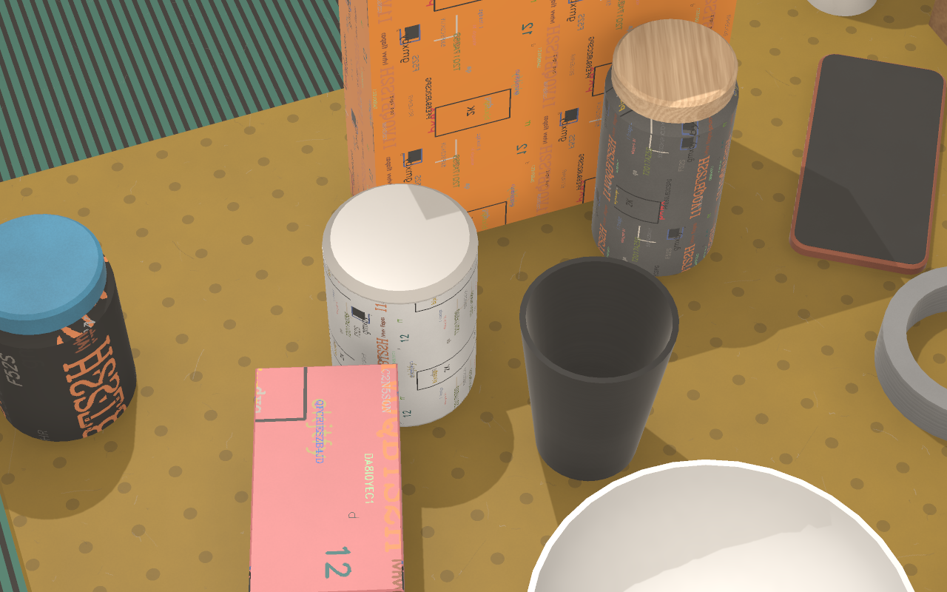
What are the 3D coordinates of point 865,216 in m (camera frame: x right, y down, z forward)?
(0.217, -0.044, 1.007)

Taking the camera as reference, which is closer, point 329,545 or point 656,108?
point 329,545

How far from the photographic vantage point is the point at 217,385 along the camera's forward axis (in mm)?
942

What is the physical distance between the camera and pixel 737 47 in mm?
1100

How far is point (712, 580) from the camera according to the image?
2.830 ft

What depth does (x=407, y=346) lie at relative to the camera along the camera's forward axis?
2.851ft

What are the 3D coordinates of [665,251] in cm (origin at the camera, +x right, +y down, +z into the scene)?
(10.2, -2.3, 96.6)

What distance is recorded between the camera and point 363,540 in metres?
0.80

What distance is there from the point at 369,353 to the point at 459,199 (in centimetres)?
13.6

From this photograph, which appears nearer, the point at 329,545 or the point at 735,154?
the point at 329,545

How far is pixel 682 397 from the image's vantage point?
94.1 cm

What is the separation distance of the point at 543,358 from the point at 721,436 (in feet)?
0.46

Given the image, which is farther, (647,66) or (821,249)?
(821,249)

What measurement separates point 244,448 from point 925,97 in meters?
0.45

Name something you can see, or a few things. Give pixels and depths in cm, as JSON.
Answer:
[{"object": "phone", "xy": [870, 165], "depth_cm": 103.1}, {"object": "jar", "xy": [664, 145], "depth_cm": 90.1}]

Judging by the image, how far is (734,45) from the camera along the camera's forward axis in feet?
3.61

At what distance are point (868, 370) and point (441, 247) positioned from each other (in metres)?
0.25

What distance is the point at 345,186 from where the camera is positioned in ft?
3.37
